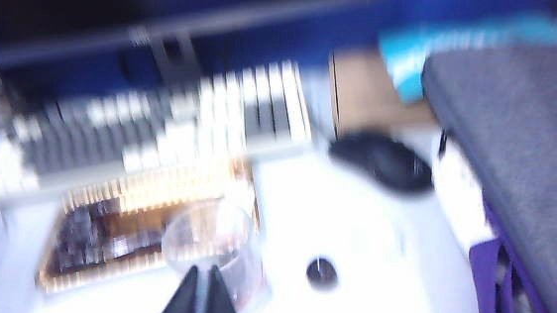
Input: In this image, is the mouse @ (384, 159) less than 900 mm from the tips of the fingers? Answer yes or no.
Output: yes
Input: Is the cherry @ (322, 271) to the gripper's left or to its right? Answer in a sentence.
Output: To grasp the cherry @ (322, 271), the jaws have to slide right.
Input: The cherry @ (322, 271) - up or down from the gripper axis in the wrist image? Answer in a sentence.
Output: For the jaws to point directly at the cherry @ (322, 271), the camera frame direction is down.
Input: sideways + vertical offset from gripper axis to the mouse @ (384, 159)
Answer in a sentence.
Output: The sideways and vertical offset from the gripper's axis to the mouse @ (384, 159) is 153 mm right and 237 mm down.
